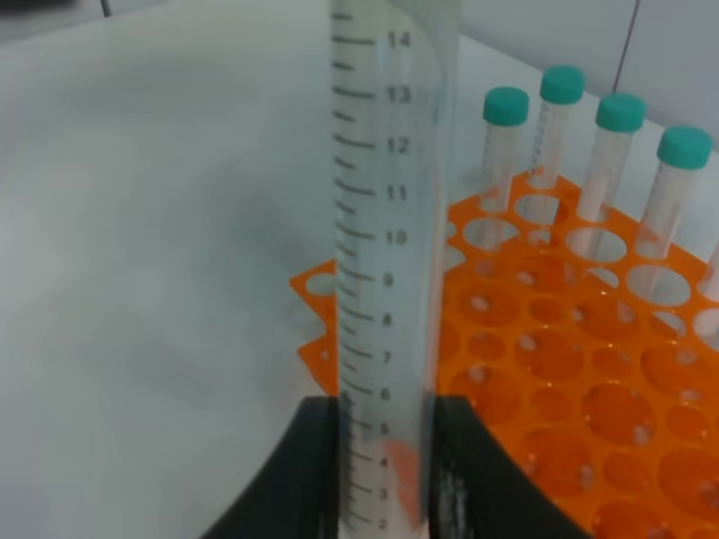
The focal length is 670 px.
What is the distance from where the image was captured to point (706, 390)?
29.2 centimetres

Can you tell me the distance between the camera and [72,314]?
380 mm

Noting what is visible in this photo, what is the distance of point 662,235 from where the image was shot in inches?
12.89

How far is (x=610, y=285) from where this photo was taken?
333mm

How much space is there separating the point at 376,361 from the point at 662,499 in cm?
4.8

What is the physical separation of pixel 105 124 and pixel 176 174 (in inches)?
3.74

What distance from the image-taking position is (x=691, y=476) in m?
0.10

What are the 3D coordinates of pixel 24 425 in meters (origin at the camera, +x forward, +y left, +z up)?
(0.325, 0.159, -0.072)

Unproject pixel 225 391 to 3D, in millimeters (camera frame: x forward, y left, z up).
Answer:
(344, 67, -60)

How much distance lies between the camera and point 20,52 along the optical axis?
62.0cm

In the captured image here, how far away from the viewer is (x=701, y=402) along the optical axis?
0.943ft

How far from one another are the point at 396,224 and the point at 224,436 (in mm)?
257

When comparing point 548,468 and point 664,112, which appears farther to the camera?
point 664,112

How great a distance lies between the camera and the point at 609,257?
1.173 feet

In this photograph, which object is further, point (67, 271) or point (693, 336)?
point (67, 271)

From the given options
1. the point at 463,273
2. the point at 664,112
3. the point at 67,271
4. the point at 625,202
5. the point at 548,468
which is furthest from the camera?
the point at 664,112

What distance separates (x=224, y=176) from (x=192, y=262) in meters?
0.09

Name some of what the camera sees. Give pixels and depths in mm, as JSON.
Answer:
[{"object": "test tube", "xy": [388, 225], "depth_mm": 92}]
